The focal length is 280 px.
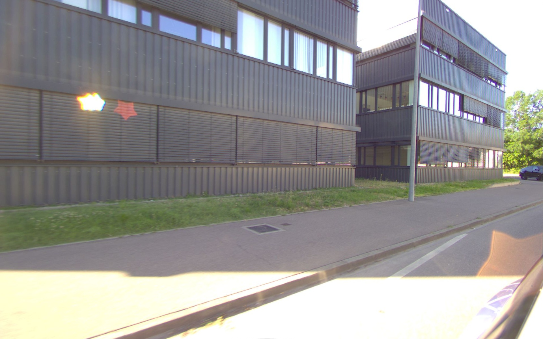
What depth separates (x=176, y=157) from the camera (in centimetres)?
810

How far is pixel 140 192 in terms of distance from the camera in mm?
7601

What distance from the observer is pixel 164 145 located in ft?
25.8

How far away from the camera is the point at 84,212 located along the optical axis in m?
5.92

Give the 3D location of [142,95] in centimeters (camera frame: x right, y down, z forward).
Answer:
(-335, -183, 749)

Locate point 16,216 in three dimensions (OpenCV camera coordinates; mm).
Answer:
(-4812, 924, 5383)

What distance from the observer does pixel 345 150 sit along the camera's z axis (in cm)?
1246

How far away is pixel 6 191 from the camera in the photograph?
238 inches

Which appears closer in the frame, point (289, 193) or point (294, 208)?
point (294, 208)

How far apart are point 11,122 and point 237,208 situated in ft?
17.2

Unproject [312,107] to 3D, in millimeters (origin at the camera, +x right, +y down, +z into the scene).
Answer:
(1793, -2302, 11344)

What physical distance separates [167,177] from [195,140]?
1322mm

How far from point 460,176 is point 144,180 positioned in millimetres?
21282

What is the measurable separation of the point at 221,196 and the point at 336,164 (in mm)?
5951

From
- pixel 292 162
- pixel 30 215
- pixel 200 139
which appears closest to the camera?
pixel 30 215

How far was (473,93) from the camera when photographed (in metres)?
20.6

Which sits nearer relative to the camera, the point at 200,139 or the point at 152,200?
the point at 152,200

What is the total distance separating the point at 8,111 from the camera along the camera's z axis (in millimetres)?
5950

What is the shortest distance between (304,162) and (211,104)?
4284mm

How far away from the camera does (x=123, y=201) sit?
23.7ft

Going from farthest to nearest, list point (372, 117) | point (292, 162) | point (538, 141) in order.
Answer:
point (538, 141)
point (372, 117)
point (292, 162)

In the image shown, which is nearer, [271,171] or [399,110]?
[271,171]

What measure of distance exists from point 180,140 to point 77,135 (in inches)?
96.7
